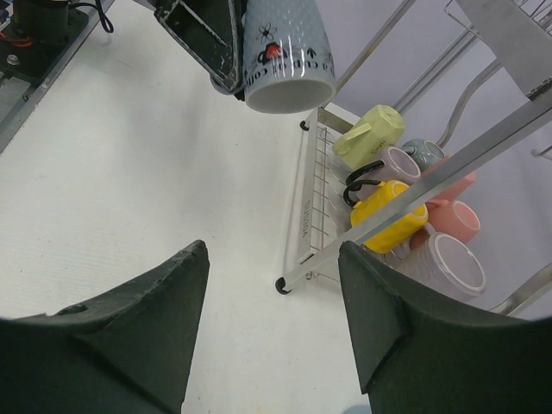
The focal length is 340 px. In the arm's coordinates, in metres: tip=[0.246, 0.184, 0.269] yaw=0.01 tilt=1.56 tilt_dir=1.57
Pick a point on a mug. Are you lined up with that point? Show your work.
Mug: at (288, 59)
Where the gripper would land if lowered vertically: (147, 370)
Error right in the picture ~ 0.000 m
Error up in the picture ~ 0.137 m
Picture right, in the arm's axes = (cos(yaw), sin(yaw)) = (cos(0.01), sin(0.01)) = (1.000, 0.010)
Picture up, in the arm's axes = (-sin(yaw), cos(yaw)) = (-0.010, 1.000)
Move = error right * picture right + error up * picture up = 0.000 * (1.000, 0.010) + 0.137 * (-0.010, 1.000) = (-0.001, 0.137) m
Goal = tip + move = (0.246, 0.184) + (-0.001, 0.137) = (0.245, 0.321) m
Length of the move = sqrt((-0.001)**2 + 0.137**2) = 0.137 m
Lined up (within 0.02 m)? 0.137 >= 0.02, so no
